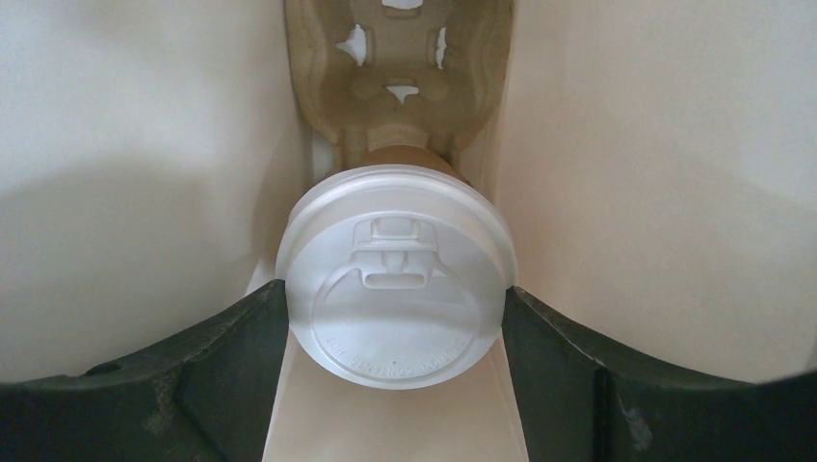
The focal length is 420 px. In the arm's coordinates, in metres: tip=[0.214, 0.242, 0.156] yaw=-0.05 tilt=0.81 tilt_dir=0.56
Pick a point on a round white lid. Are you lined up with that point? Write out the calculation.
Round white lid: at (395, 274)
Spot straight below the gripper: (395, 286)
Gap right in the picture ~ -0.009 m
Gap up in the picture ~ 0.014 m
Picture right, in the arm's axes = (cos(yaw), sin(yaw)) = (cos(-0.05), sin(-0.05)) = (0.999, -0.050)
Picture up, in the arm's axes = (-sin(yaw), cos(yaw)) = (0.050, 0.999)
Move = gap right * picture right + gap up * picture up = -0.009 * (0.999, -0.050) + 0.014 * (0.050, 0.999) = (-0.008, 0.014) m
Goal = tip + move = (0.214, 0.242) + (-0.008, 0.014) = (0.206, 0.256) m
Length of the move = sqrt((-0.008)**2 + 0.014**2) = 0.016 m
Lined up (within 0.02 m)? 0.016 < 0.02, so yes
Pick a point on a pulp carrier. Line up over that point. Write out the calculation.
Pulp carrier: at (400, 77)
Spot straight below the gripper: (395, 286)
Gap right in the picture ~ 0.064 m
Gap up in the picture ~ 0.063 m
Picture right, in the arm's axes = (cos(yaw), sin(yaw)) = (cos(-0.05), sin(-0.05)) = (0.999, -0.050)
Picture up, in the arm's axes = (-sin(yaw), cos(yaw)) = (0.050, 0.999)
Move = gap right * picture right + gap up * picture up = 0.064 * (0.999, -0.050) + 0.063 * (0.050, 0.999) = (0.067, 0.060) m
Goal = tip + move = (0.214, 0.242) + (0.067, 0.060) = (0.281, 0.302) m
Length of the move = sqrt(0.067**2 + 0.060**2) = 0.090 m
Lined up before moving (within 0.02 m)? 0.090 >= 0.02, so no
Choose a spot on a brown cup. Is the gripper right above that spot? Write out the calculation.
Brown cup: at (405, 154)
Spot straight below the gripper: (395, 286)
Gap right in the picture ~ 0.054 m
Gap up in the picture ~ 0.029 m
Picture right, in the arm's axes = (cos(yaw), sin(yaw)) = (cos(-0.05), sin(-0.05)) = (0.999, -0.050)
Picture up, in the arm's axes = (-sin(yaw), cos(yaw)) = (0.050, 0.999)
Move = gap right * picture right + gap up * picture up = 0.054 * (0.999, -0.050) + 0.029 * (0.050, 0.999) = (0.055, 0.026) m
Goal = tip + move = (0.214, 0.242) + (0.055, 0.026) = (0.269, 0.268) m
Length of the move = sqrt(0.055**2 + 0.026**2) = 0.061 m
Lined up (within 0.02 m)? 0.061 >= 0.02, so no
